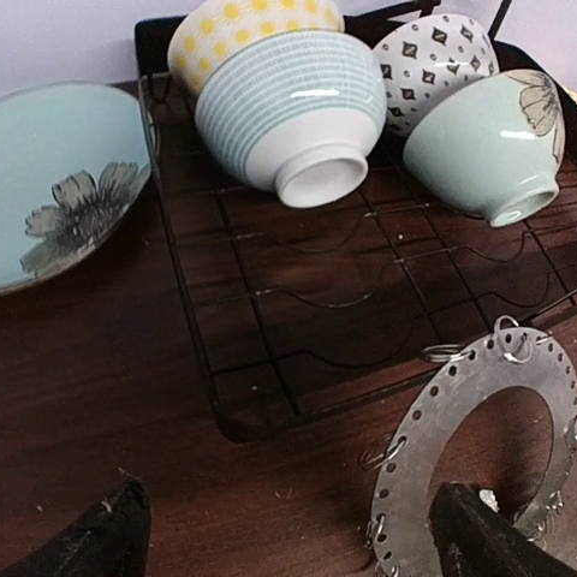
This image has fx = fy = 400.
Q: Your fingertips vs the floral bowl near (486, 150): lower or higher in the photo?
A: lower
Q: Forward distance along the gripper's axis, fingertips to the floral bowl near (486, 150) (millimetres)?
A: 150
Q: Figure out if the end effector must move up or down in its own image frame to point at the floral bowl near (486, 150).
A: up
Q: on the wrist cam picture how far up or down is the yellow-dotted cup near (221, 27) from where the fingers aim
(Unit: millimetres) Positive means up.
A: 144
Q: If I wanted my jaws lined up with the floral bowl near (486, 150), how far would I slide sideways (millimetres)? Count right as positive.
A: 106
